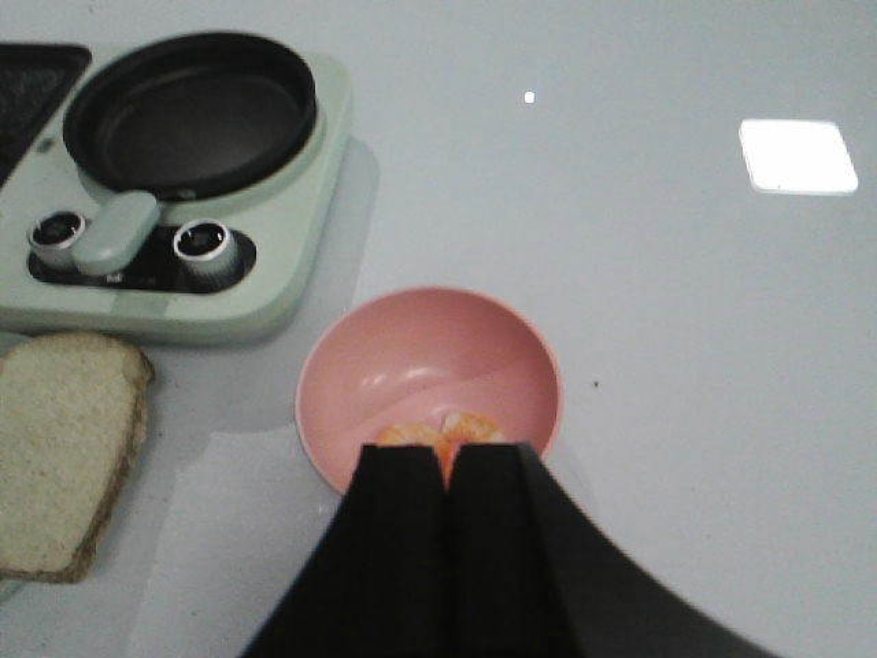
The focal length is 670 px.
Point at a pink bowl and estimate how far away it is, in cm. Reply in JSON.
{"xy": [418, 355], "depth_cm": 39.7}
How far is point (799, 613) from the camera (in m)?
0.332
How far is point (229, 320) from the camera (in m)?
0.376
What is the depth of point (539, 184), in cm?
50.8
